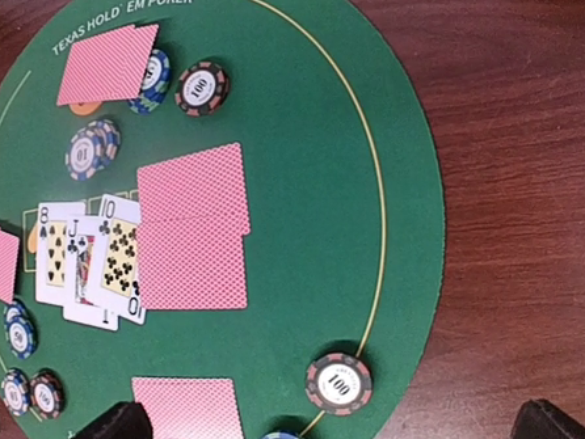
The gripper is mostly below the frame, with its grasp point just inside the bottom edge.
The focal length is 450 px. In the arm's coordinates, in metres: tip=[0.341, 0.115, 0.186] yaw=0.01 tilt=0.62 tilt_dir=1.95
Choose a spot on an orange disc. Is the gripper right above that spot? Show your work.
Orange disc: pixel (80, 109)
Spot straight below the gripper: (404, 333)
Gap right in the image: about -0.261 m
Gap up in the image: about 0.174 m
Image right, in the arm's axes = (cos(yaw), sin(yaw)) = (cos(0.01), sin(0.01)) = (1.000, 0.010)
Image up, in the arm's axes = (-sin(yaw), cos(yaw)) = (-0.010, 1.000)
Move = gap right * image right + gap up * image up = -0.261 * (1.000, 0.010) + 0.174 * (-0.010, 1.000) = (-0.263, 0.171) m
Goal = tip + move = (0.341, 0.115) + (-0.263, 0.171) = (0.078, 0.286) m
Length of the move = sqrt((-0.263)^2 + 0.171^2) = 0.314 m
Lined up (within 0.02 m)? 0.314 >= 0.02, so no
